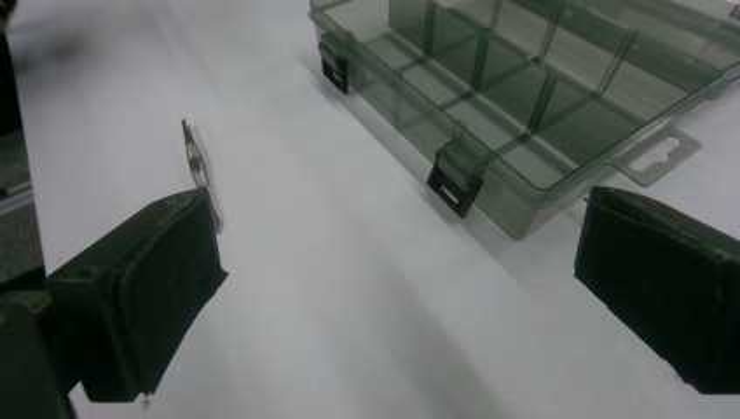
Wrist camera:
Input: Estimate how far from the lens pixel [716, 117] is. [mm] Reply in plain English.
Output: Pixel [716, 117] lies at roughly 223 mm from the camera.
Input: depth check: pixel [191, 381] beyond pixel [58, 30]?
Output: nope
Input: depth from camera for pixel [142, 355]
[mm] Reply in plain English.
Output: Pixel [142, 355] sits 60 mm from the camera.
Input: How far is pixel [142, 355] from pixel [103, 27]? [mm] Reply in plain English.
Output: A straight line from pixel [142, 355] to pixel [103, 27] would be 383 mm long.
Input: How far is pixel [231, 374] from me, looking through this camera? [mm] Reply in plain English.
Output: Judging by eye, pixel [231, 374] is 151 mm from the camera.
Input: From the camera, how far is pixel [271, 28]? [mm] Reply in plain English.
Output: The depth of pixel [271, 28] is 311 mm.
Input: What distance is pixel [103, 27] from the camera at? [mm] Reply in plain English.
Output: Pixel [103, 27] sits 331 mm from the camera.
